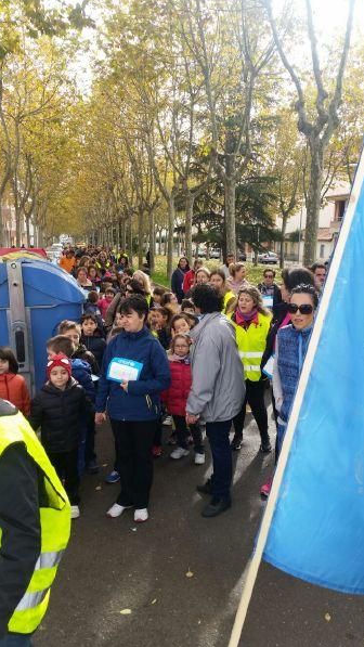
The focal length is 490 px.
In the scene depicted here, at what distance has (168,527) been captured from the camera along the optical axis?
3934 millimetres

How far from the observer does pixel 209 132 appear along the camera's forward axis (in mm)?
18946

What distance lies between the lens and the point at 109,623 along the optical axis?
2949mm

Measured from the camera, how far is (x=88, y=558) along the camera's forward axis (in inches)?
141

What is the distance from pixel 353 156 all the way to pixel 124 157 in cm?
1241

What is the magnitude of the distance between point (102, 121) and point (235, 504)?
2061 centimetres

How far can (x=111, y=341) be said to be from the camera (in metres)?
4.11

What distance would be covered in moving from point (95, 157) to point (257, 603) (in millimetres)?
30833

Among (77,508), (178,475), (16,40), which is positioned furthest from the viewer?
(16,40)

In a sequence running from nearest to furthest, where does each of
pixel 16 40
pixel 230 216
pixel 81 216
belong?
pixel 16 40
pixel 230 216
pixel 81 216

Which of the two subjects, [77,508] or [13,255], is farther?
[13,255]

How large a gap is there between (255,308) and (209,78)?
8748 mm

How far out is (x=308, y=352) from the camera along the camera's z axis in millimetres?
2135

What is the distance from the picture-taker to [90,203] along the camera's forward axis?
53.5 m

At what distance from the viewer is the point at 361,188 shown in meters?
2.06

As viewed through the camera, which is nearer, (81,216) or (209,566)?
(209,566)

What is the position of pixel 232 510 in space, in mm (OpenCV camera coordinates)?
(433, 1610, 4182)

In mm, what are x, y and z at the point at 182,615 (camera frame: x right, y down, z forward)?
(3, 1804, 3014)

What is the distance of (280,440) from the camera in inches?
159

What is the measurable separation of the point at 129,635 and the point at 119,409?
1601 millimetres

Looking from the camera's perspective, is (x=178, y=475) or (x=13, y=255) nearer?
(x=178, y=475)

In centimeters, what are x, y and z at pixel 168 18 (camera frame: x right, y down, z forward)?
(-29, -659, 1055)

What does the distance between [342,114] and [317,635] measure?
2253 cm
